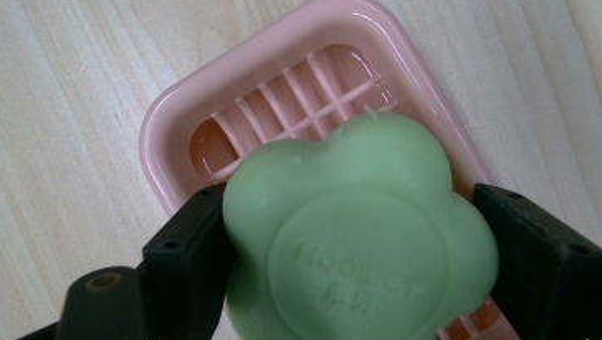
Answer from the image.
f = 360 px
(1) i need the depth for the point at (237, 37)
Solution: The camera is 5.4 inches from the point at (237, 37).
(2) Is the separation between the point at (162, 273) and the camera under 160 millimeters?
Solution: yes
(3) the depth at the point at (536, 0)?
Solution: Depth: 4.8 inches.
